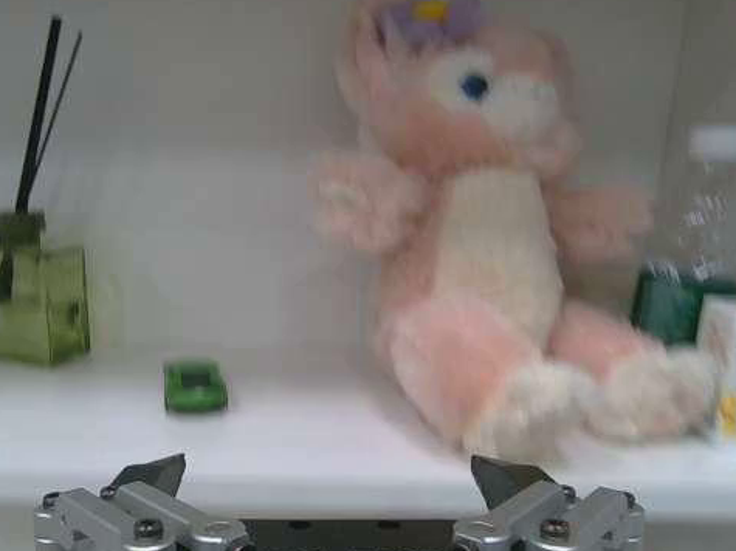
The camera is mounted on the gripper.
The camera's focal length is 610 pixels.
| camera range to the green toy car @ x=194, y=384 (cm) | 38.0 |
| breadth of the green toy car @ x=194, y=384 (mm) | 39 |
